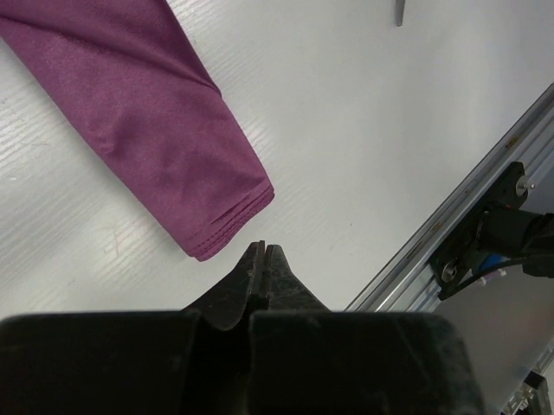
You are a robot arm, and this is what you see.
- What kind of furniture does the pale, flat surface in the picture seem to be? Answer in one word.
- Table
- What depth would a depth sensor at the camera report for the point near <148, 113>?
- The point near <148, 113> appears at a camera distance of 7.9 inches.
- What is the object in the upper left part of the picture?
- It is a piece of purple fabric with a stitched hem, possibly a garment's sleeve.
- Estimate depth: the point at <541, 63>.
- From where the picture was taken, the point at <541, 63> is about 17.3 inches away.
- how far away is the table near <346, 147> from the camera in this shot
- The table near <346, 147> has a depth from the camera of 12.1 inches.
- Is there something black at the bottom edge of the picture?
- Yes, a black gripper.
